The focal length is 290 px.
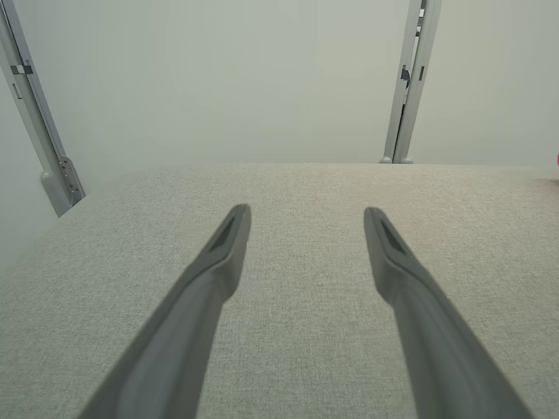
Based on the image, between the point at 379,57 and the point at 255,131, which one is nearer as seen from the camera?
the point at 379,57

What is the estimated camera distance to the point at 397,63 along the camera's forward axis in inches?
28.97

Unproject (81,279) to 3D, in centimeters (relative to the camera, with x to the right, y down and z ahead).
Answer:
(-19.1, 6.8, 28.3)

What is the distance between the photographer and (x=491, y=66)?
2.368 ft

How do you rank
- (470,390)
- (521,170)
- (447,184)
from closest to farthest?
(470,390)
(447,184)
(521,170)

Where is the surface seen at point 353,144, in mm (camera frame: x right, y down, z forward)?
(228, -200, 858)

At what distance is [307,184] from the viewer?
1.392ft

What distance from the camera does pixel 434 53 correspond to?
71.3 cm

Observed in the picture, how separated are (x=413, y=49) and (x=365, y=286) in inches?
28.72

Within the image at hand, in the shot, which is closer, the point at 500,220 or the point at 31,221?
the point at 500,220

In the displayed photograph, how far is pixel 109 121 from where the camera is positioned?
833 millimetres

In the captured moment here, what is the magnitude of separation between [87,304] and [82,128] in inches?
30.71

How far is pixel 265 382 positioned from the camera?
0.20m

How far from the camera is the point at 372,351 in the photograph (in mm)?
212

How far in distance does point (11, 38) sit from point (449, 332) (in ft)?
3.46

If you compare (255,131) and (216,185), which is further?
(255,131)

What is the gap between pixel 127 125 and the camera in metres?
0.84

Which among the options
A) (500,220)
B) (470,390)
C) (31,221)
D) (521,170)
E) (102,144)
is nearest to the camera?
(470,390)

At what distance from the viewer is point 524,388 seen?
18.4 cm

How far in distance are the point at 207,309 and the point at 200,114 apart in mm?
830

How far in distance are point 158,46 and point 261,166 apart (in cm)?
49.6

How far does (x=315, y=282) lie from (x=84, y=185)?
0.97 m

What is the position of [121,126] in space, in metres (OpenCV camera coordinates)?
(-0.457, -0.242, 0.840)
